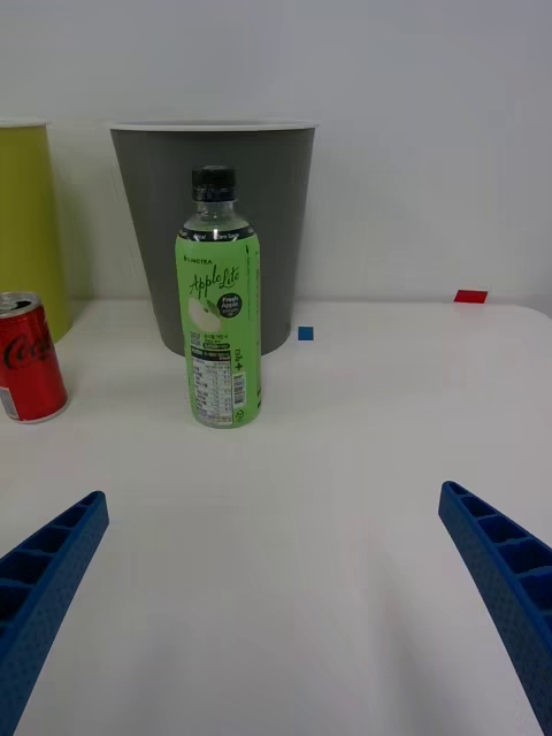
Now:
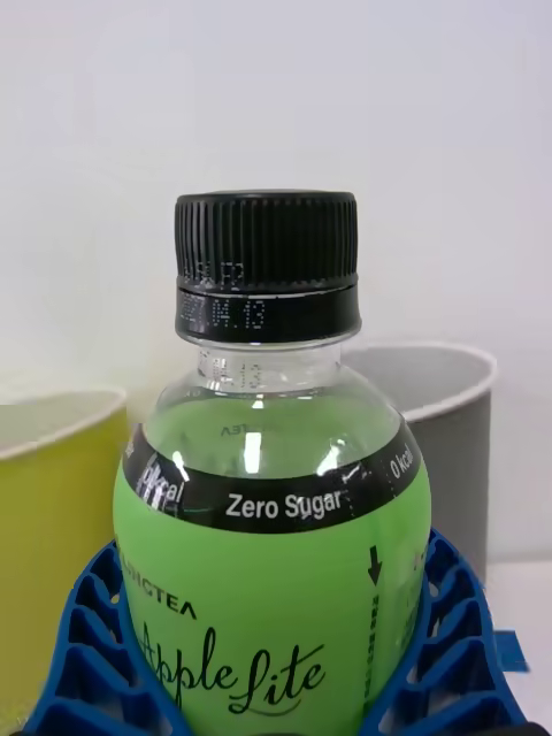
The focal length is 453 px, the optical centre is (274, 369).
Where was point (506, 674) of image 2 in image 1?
[299, 341]
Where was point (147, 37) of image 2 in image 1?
out of view
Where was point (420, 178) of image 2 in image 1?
out of view
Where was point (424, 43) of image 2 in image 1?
out of view
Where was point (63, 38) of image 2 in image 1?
out of view
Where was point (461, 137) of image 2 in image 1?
out of view
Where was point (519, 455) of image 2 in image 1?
[342, 224]
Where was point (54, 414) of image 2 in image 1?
out of view
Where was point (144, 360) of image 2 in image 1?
[61, 100]
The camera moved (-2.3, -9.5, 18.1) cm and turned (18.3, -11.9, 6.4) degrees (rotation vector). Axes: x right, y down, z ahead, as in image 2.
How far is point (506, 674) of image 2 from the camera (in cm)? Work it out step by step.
Match in image 1: (299, 341)
Lens distortion: small
Corrected for the turn = (299, 341) rotated by (-18.3, 11.9, -6.4) degrees = (404, 482)
Disparity in y = 482 - 674 = -192 px
Pixels from centre = 482 - 369 = 113 px
Depth = (focal length * move down - pixels from centre * move ahead) / disparity = (453 * (-9.5) - 113 * 18.1) / (-192) = (-4303.5 - 2045.3) / (-192) = -6348.8 / (-192) = 33.1 cm
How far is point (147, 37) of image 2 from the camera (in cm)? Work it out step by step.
Match in image 1: out of view, so can't triangulate
Estimated depth: about 35.7 cm
